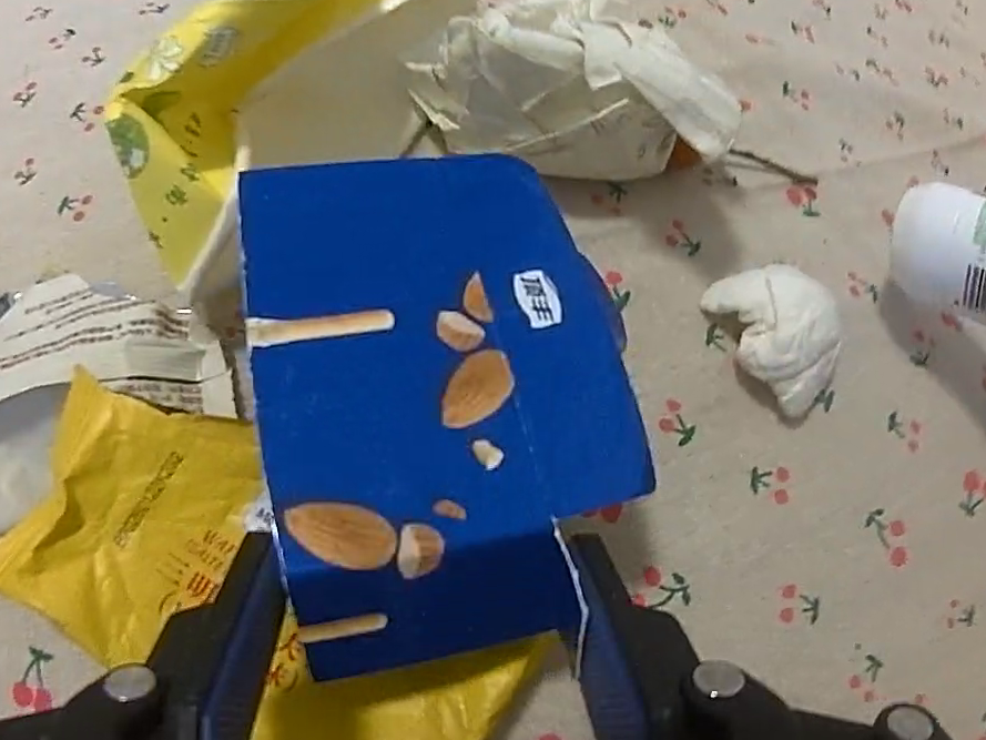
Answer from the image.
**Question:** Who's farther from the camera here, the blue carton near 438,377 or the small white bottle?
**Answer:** It would be the small white bottle.

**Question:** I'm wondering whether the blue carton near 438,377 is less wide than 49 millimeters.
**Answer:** No

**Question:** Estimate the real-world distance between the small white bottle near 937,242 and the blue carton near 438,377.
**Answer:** Straight line: 145 millimeters.

